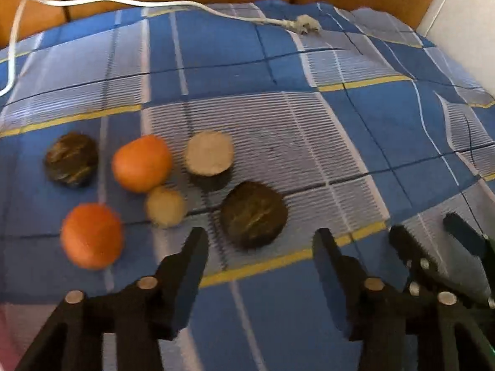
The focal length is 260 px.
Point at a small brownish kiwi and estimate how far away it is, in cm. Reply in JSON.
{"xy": [166, 207], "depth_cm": 14.5}
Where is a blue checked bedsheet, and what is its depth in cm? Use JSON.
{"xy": [366, 125], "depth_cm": 24.7}
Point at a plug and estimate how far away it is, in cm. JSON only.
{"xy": [303, 24], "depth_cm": 30.0}
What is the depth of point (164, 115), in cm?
20.6
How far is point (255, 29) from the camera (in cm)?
26.2
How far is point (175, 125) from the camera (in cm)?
20.4
